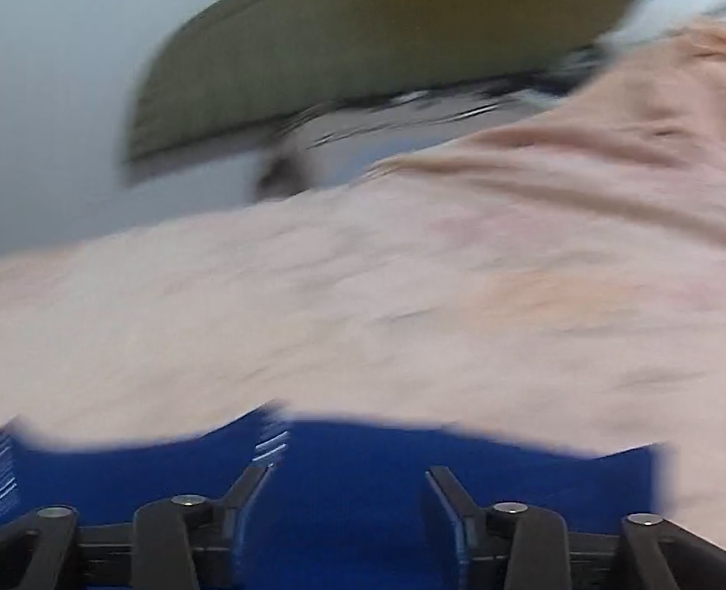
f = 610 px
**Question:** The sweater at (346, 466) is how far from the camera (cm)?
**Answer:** 27

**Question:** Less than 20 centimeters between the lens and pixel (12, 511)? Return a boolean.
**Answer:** False

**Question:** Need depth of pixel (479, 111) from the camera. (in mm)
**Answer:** 1134

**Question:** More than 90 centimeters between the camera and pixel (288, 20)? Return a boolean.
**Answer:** True

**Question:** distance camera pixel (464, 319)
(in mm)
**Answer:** 369

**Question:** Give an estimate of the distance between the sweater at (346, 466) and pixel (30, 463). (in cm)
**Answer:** 19

